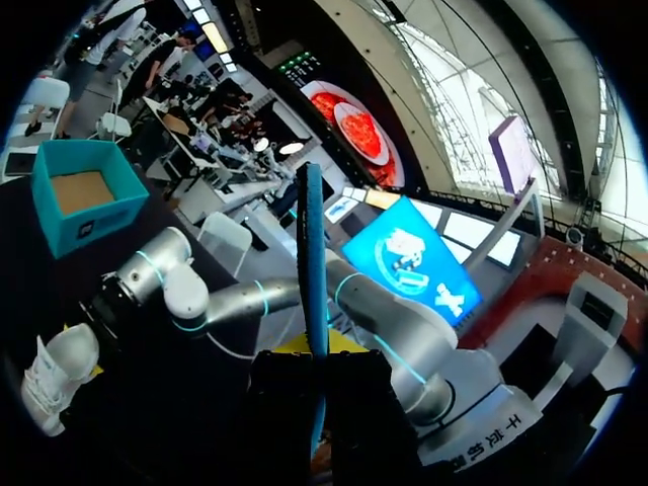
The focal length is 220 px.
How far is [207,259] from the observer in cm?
84.6

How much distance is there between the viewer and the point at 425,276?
1.436 m

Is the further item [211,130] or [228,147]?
[228,147]

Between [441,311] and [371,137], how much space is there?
6219mm

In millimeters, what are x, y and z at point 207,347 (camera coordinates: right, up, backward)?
(-347, -301, -527)

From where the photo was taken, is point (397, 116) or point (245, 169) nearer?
point (245, 169)

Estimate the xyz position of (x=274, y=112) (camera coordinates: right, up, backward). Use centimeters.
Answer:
(-158.5, 450.6, -601.5)

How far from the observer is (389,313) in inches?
12.84

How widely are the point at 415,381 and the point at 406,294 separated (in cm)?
131.2

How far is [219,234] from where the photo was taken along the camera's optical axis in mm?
1290

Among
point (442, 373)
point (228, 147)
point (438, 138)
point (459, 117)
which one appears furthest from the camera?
point (438, 138)

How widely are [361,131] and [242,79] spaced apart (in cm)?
453.4

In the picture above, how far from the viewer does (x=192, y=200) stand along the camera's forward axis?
215.6 centimetres

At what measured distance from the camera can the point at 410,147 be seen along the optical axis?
5.698 m

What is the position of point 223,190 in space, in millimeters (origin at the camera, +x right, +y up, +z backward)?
(-1259, 724, -2453)

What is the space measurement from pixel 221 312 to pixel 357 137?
22.500 ft

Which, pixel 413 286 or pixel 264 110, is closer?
pixel 413 286

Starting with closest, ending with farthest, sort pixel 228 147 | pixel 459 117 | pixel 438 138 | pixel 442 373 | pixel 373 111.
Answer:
pixel 442 373
pixel 228 147
pixel 459 117
pixel 438 138
pixel 373 111

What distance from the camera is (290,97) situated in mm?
5829

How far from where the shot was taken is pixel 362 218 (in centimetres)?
642.3

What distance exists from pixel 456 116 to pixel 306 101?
4668mm

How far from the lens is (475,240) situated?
251.3 cm

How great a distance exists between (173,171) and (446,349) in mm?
3014
